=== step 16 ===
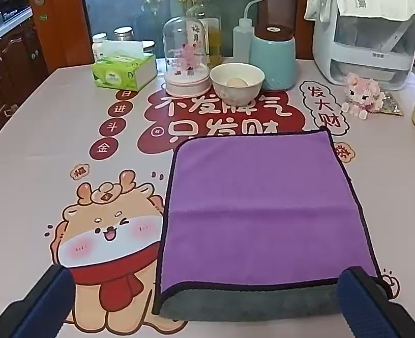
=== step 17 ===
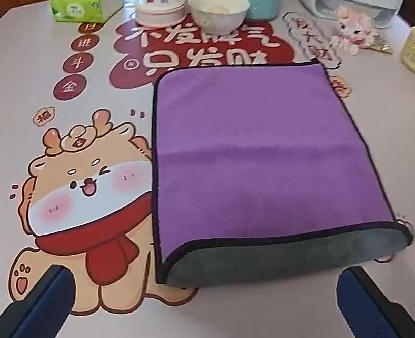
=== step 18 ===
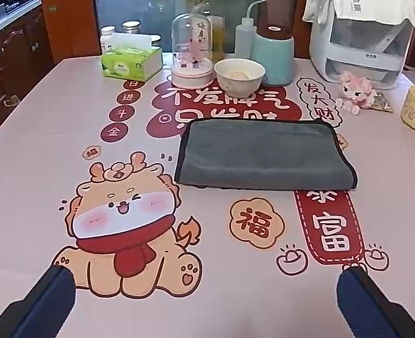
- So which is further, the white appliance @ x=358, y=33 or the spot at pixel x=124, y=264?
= white appliance @ x=358, y=33
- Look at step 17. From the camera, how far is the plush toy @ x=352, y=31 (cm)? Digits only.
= 53.1
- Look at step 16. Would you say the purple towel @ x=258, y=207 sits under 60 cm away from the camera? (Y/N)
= Y
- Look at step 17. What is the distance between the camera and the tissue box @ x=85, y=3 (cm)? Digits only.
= 53.2
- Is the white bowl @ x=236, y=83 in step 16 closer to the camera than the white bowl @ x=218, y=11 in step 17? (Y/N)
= N
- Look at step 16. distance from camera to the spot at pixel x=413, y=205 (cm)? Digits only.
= 43.6
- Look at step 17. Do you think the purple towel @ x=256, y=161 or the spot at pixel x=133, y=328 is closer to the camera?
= spot at pixel x=133, y=328
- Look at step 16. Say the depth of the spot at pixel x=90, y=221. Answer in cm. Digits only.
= 43.8
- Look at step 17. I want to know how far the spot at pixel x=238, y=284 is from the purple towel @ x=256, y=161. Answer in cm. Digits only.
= 15.1
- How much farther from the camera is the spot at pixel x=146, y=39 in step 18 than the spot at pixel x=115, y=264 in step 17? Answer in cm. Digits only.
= 42.3
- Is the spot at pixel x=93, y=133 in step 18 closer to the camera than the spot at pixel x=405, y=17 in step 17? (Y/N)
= Y
